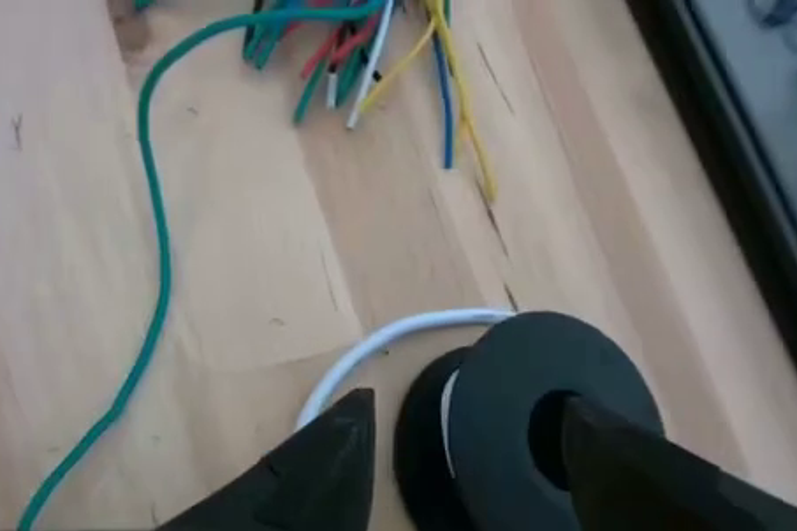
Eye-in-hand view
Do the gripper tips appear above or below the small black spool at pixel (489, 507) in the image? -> The gripper tips appear above the small black spool at pixel (489, 507) in the image.
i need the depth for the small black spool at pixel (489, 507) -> I'd say 12.7 cm.
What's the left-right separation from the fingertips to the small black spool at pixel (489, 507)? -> Should be 0.5 cm to the right.
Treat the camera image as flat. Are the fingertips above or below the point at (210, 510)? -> In the camera image, the fingertips are above the point at (210, 510).
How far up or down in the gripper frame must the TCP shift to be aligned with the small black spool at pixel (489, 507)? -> Estimate: 2.8 cm down.
